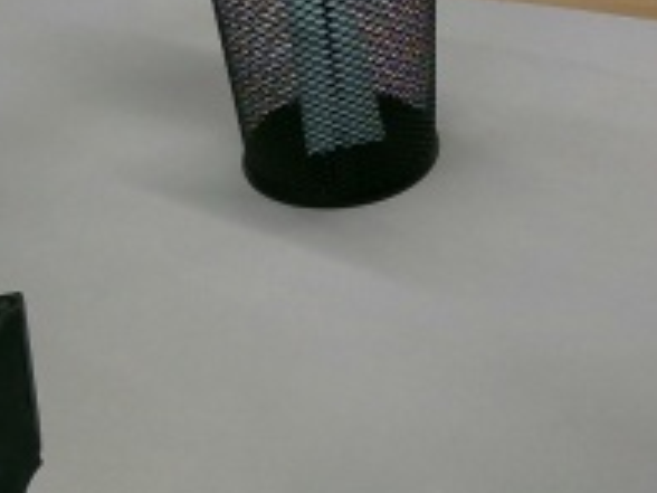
Give a pixel on the cup, and its distance along the optical axis in centimetres.
(333, 31), 24.0 centimetres
Distance of the point at (1, 85) from the lens?
41.4 centimetres
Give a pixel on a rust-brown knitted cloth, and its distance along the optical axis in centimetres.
I can't answer that: there isn't a rust-brown knitted cloth in the photo.
